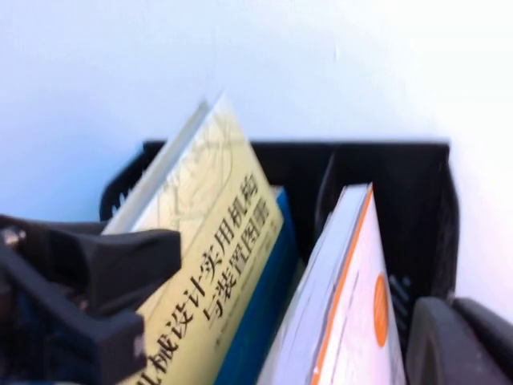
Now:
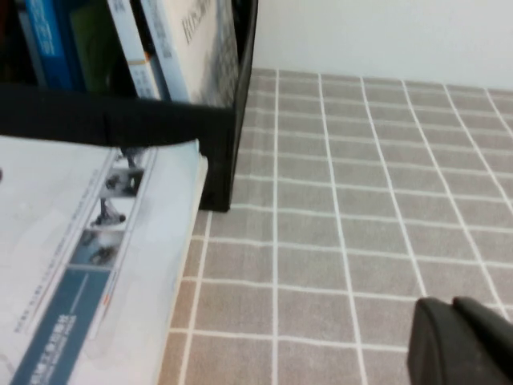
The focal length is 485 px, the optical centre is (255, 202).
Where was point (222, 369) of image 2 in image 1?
out of view
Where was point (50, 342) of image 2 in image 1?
out of view
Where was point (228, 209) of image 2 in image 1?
out of view
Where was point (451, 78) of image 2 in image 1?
out of view
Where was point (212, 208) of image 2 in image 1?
out of view
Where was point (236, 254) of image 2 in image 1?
out of view
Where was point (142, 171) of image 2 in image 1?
out of view
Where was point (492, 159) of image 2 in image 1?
out of view
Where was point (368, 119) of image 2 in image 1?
out of view
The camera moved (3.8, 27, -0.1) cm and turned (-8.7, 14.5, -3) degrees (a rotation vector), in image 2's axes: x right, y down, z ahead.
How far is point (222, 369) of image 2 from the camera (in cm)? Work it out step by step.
Same point in image 1: out of view, so can't triangulate
Estimated depth ≈ 26.4 cm
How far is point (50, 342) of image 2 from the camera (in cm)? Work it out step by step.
Same point in image 1: out of view, so can't triangulate
Estimated depth ≈ 20.2 cm
